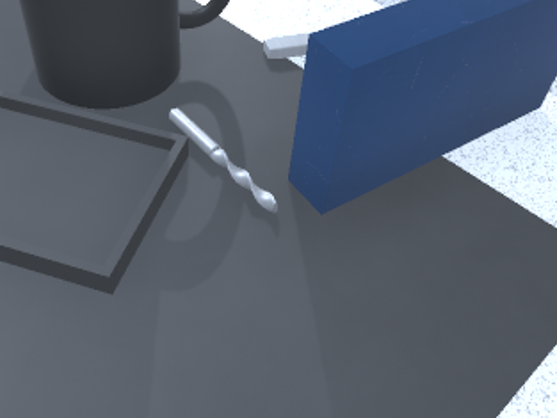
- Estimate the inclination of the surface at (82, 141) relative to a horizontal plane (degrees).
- Roughly 0 degrees.
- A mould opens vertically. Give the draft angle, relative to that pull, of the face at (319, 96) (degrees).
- Roughly 0 degrees.
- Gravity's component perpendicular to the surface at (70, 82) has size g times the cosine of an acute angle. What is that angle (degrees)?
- Roughly 90 degrees.
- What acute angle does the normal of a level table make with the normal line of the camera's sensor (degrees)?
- Roughly 42 degrees.
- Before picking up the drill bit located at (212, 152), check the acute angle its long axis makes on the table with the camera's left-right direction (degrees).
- Roughly 49 degrees.
